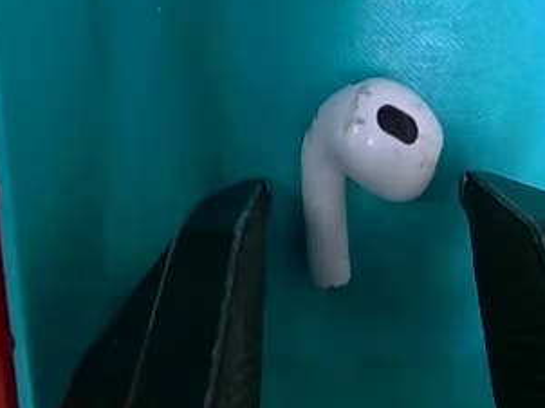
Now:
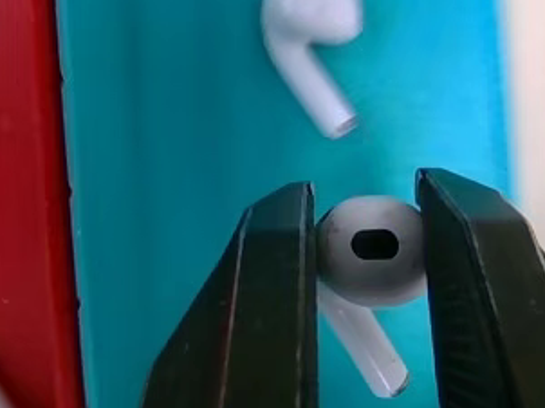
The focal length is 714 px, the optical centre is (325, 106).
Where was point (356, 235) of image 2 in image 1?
moved
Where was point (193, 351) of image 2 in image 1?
on the gripper
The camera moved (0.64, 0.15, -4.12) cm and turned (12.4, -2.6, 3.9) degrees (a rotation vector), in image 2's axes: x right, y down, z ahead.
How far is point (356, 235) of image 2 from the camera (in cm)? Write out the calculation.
Match in image 1: it moved, so can't triangulate
Estimated depth ≈ 9.7 cm
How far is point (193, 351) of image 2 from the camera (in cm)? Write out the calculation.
Match in image 1: it moves with the camera, so can't triangulate
Estimated depth ≈ 6.6 cm
